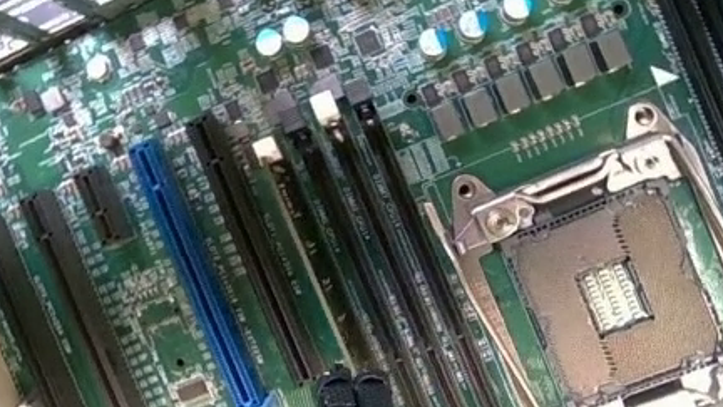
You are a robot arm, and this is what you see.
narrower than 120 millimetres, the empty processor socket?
Yes.
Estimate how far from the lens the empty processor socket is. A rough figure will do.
About 199 millimetres.
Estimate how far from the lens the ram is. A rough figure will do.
About 202 millimetres.
